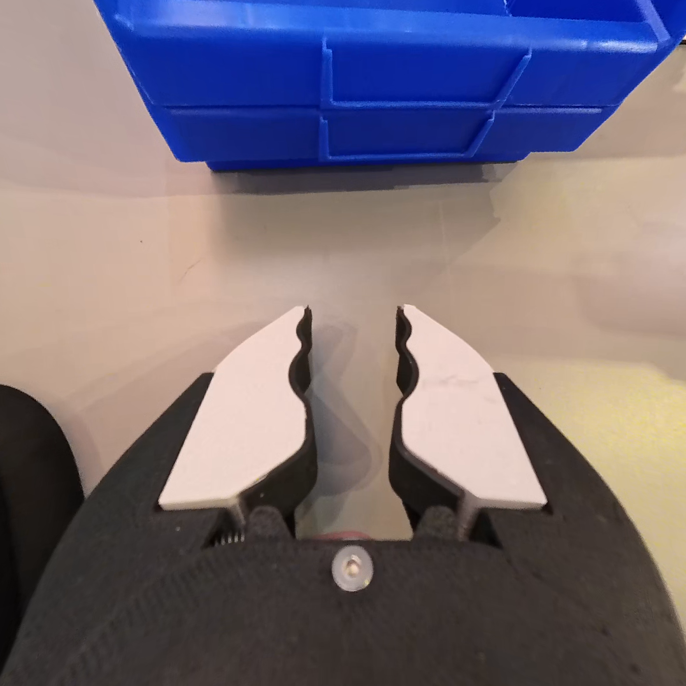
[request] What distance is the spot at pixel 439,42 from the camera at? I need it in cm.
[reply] Around 11 cm.
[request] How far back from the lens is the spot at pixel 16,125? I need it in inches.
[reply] Around 7 in.
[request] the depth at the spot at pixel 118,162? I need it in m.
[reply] Around 0.17 m.
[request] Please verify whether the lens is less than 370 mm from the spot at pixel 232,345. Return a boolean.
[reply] True
